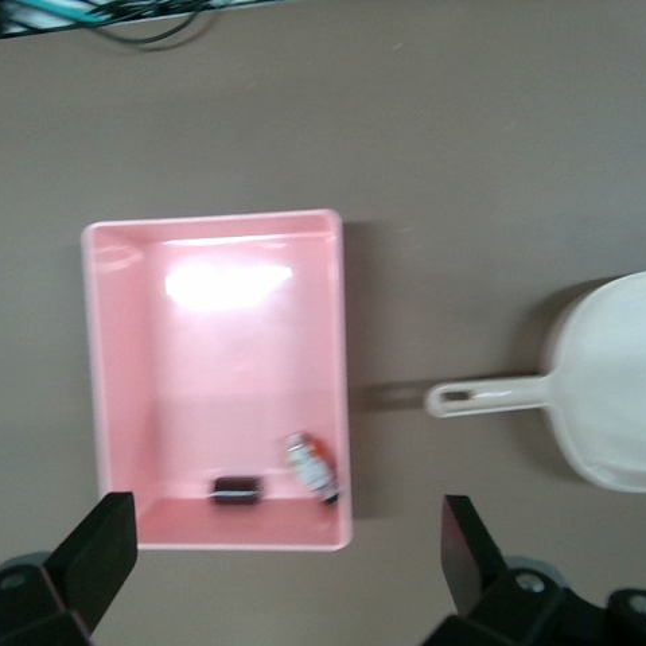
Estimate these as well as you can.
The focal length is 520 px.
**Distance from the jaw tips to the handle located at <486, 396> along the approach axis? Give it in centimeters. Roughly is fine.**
37 cm.

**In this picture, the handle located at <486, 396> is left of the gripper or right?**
Right.

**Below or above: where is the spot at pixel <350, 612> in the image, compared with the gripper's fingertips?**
Below.

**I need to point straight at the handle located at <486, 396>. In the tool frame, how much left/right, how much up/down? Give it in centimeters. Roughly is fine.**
18 cm right, 4 cm down.

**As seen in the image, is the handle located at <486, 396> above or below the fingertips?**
Above.

